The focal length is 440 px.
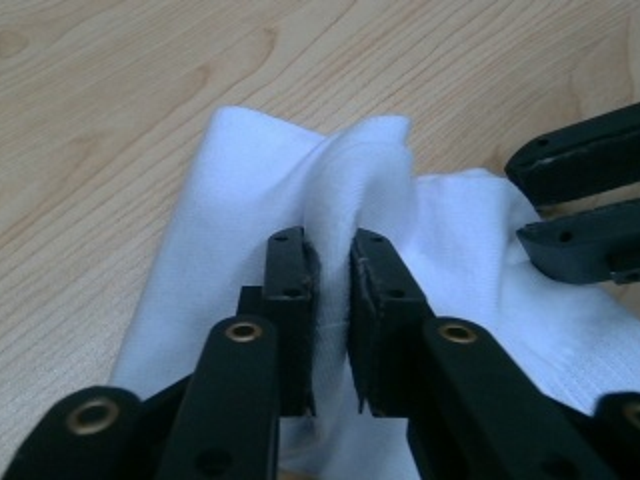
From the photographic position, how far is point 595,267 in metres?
0.115

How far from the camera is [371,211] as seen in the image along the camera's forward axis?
10.1cm

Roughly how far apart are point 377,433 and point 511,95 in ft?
0.451

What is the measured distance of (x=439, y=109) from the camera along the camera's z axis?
16.2 cm

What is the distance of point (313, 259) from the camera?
9.2cm

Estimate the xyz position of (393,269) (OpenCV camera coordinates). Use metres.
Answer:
(0.013, 0.005, 0.082)

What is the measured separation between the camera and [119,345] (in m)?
0.103

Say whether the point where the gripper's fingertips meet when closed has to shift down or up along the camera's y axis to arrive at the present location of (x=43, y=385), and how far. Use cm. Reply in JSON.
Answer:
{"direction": "down", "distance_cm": 2.8}

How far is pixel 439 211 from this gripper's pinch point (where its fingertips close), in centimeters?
3.5

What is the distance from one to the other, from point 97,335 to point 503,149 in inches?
5.59

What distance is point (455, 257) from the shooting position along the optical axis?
10.9cm

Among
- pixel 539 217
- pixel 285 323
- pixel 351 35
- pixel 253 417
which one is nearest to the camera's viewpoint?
pixel 253 417

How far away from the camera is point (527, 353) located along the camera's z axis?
102 mm

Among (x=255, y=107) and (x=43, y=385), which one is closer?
(x=43, y=385)

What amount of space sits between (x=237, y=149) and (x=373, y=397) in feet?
0.243

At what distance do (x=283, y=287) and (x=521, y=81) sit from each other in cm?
14.7

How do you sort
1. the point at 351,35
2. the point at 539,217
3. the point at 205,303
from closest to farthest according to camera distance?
the point at 205,303
the point at 539,217
the point at 351,35

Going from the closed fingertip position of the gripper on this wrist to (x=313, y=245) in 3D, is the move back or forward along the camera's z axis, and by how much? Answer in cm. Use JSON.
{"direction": "back", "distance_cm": 1.9}

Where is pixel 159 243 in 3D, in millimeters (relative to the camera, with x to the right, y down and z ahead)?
(-46, 1, 121)

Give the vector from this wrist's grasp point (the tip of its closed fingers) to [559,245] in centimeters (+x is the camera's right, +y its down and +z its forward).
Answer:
(6.0, -0.6, 0.0)

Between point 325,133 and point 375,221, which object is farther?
point 325,133

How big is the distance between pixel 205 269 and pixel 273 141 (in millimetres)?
43

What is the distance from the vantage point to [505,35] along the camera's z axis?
0.187 m

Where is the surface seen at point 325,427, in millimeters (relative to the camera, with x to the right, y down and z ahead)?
(1, 38, 88)

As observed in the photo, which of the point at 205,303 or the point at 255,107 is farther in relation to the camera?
the point at 255,107

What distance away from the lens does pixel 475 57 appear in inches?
7.00

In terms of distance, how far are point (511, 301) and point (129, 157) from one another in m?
0.118
